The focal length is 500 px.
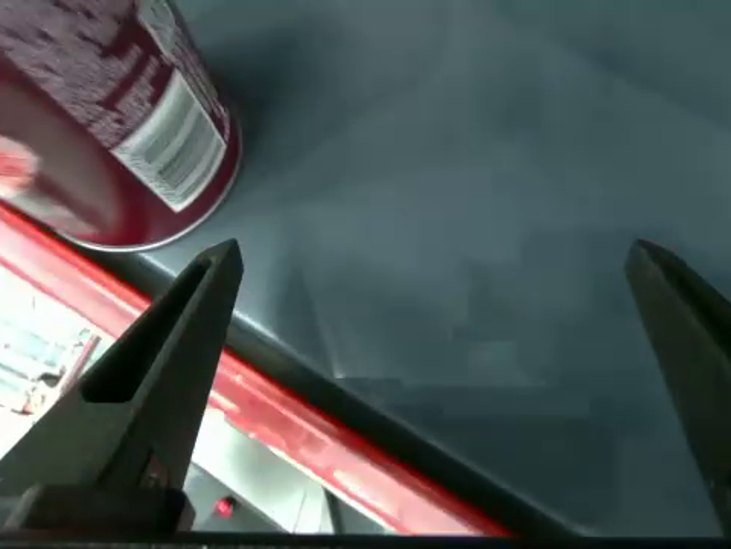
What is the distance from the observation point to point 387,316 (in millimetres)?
144

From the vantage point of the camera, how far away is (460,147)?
0.156m

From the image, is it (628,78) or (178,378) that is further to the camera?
(628,78)

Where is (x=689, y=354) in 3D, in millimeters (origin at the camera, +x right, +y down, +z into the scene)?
(62, 15, 91)

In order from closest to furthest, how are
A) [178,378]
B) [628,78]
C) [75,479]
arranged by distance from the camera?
[75,479] < [178,378] < [628,78]

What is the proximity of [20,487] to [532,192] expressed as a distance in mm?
139

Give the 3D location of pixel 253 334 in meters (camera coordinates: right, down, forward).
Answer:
(-0.032, 0.018, 0.147)

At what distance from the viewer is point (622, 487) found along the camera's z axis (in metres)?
0.131

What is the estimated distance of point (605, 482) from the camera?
0.132m

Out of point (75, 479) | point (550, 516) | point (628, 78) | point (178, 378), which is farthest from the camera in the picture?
point (628, 78)

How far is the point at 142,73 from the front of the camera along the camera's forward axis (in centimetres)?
10.7

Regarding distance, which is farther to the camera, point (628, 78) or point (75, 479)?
point (628, 78)

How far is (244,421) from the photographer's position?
0.147 metres

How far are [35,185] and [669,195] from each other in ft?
0.563

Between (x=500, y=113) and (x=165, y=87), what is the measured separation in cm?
10.0

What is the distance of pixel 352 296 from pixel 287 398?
0.112 feet

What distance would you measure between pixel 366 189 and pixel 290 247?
29 mm

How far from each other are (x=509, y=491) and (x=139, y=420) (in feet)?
0.329

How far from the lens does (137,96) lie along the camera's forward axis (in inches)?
4.29

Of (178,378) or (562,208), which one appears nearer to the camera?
(178,378)

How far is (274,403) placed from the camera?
0.143 m

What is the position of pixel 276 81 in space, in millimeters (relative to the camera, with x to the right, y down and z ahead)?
(-29, -64, 167)

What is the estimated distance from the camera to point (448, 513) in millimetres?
131
